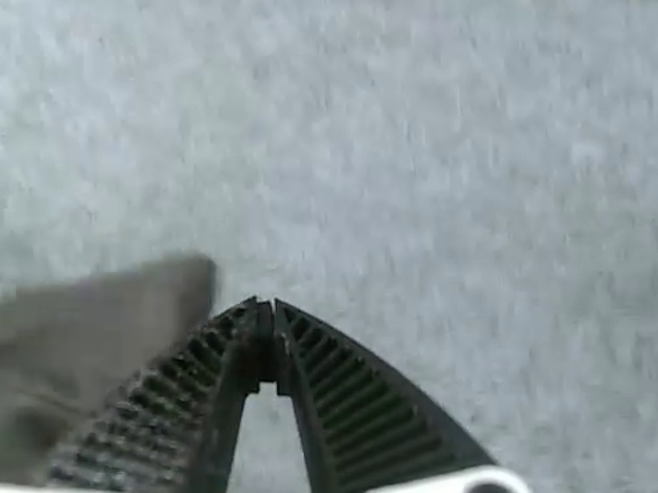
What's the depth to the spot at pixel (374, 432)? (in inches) approx. 3.7 in
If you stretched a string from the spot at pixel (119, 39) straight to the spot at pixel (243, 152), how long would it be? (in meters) approx. 0.130 m
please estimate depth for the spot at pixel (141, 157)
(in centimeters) approx. 36.0 cm
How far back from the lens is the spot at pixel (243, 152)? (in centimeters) approx. 34.8 cm
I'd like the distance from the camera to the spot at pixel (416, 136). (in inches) approx. 13.0 in
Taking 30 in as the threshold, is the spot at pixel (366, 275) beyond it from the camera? no
